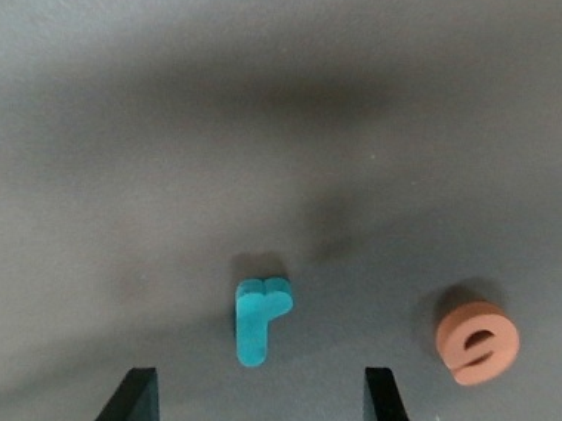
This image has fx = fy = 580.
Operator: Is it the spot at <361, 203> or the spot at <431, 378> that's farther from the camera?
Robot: the spot at <431, 378>
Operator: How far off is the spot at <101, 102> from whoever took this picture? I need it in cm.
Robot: 15.0 centimeters
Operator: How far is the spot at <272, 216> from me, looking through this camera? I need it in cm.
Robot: 16.8 centimeters
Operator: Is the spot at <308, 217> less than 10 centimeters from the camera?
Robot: nope
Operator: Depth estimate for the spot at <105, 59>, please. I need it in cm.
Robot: 14.7 centimeters
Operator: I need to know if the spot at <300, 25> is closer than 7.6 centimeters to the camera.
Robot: nope
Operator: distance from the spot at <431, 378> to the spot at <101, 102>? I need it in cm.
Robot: 13.9 centimeters
